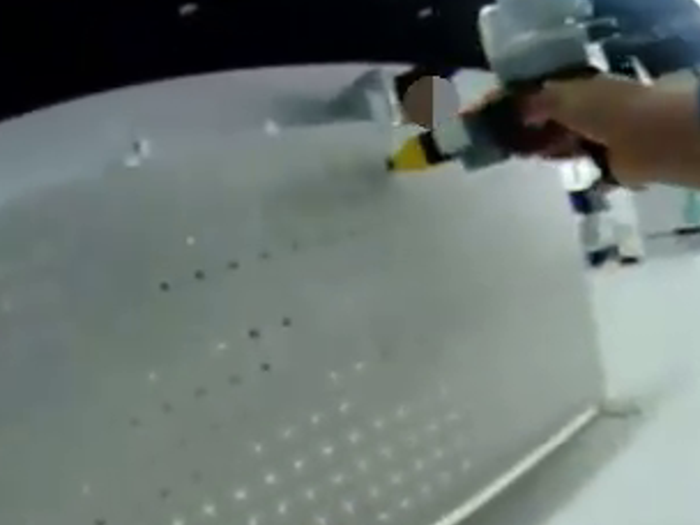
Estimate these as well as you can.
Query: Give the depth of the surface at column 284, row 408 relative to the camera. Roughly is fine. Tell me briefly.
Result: The surface at column 284, row 408 sits about 34 centimetres away.
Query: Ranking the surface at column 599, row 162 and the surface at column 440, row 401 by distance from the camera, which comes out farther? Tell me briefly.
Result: The surface at column 440, row 401 lies farther out.
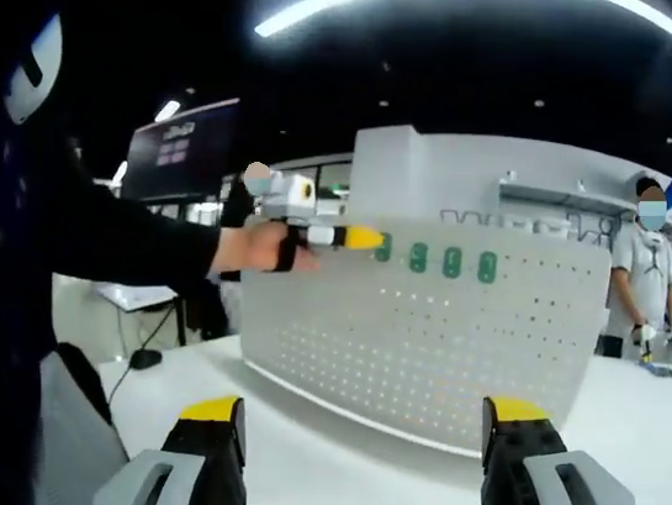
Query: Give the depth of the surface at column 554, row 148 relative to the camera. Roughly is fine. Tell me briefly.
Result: The surface at column 554, row 148 sits about 188 centimetres away.
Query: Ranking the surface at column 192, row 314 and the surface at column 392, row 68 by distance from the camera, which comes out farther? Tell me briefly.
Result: The surface at column 192, row 314 lies farther out.
